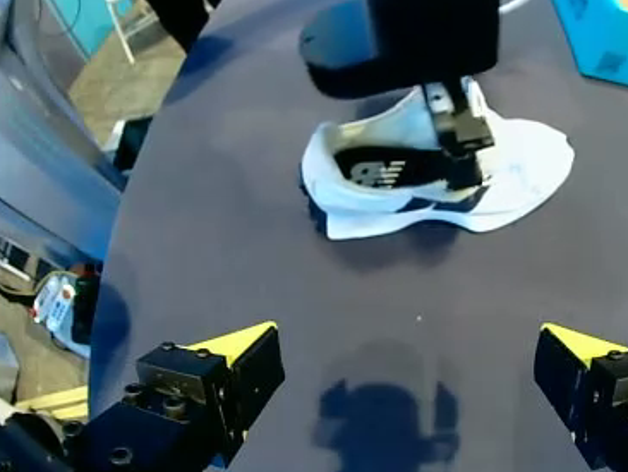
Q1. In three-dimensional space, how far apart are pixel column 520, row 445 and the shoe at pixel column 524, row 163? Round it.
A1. approx 29cm

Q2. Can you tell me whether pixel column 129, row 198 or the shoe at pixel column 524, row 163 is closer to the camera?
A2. Pretty sure it's the shoe at pixel column 524, row 163.

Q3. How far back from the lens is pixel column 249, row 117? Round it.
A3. About 46cm from the camera.

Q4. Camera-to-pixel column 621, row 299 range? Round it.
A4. 29cm from the camera.

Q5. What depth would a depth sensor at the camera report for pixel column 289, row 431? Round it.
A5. Depth: 32cm.

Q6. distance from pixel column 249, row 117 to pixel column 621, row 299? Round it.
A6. Somewhere around 51cm.

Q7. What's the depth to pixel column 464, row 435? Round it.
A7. The camera is 29cm from pixel column 464, row 435.

